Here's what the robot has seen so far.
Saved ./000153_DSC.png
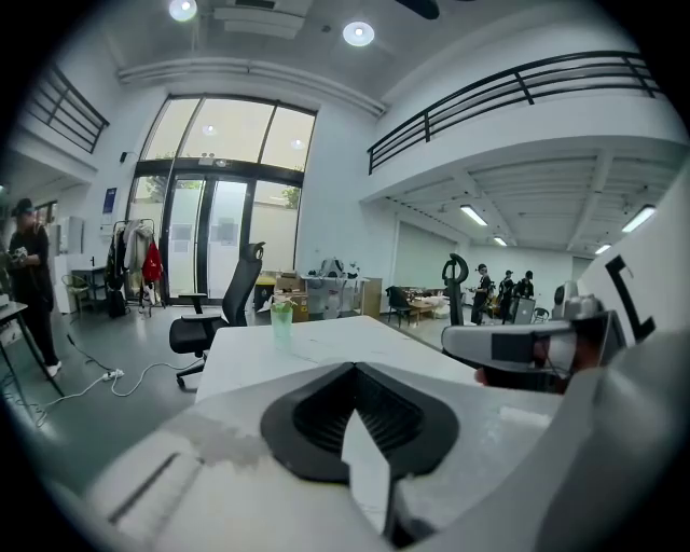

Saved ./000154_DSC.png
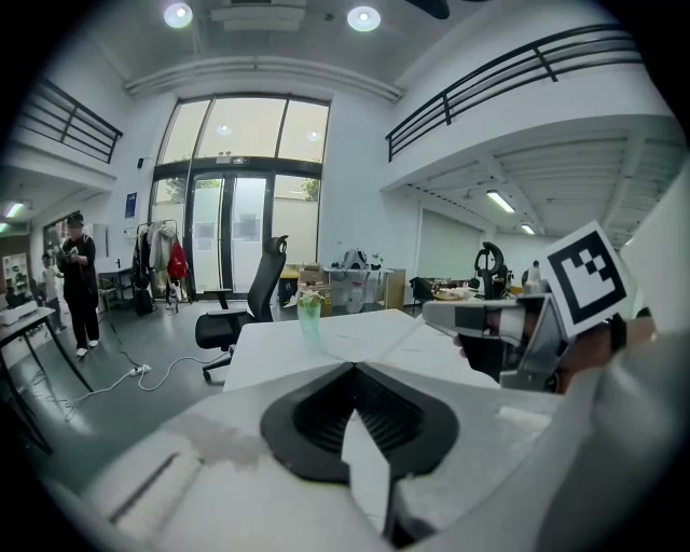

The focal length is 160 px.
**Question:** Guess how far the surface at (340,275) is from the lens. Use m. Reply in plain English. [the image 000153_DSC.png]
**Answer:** It's about 2.77 meters away.

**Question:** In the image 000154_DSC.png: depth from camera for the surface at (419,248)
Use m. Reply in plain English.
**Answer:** That's 3.59 meters.

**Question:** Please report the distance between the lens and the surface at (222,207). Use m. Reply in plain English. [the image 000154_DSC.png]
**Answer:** Roughly 2.40 meters from the viewpoint.

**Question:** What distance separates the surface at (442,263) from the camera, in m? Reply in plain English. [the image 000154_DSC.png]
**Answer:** The surface at (442,263) sits about 3.96 meters away.

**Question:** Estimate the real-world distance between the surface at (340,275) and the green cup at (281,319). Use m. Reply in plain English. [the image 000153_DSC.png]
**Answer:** Just about 2.26 meters.

